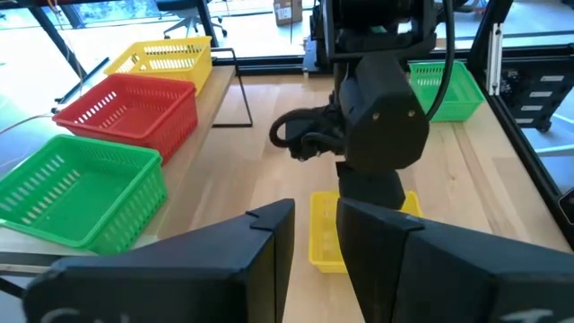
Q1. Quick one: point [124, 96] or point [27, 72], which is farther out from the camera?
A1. Point [27, 72].

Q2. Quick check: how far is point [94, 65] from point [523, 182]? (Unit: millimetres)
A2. 3385 mm.

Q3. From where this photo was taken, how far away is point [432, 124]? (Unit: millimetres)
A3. 627 mm.

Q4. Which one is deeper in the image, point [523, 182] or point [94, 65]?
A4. Point [94, 65].

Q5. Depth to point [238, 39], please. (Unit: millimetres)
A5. 3057 mm.

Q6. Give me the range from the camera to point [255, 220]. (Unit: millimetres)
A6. 75 mm.

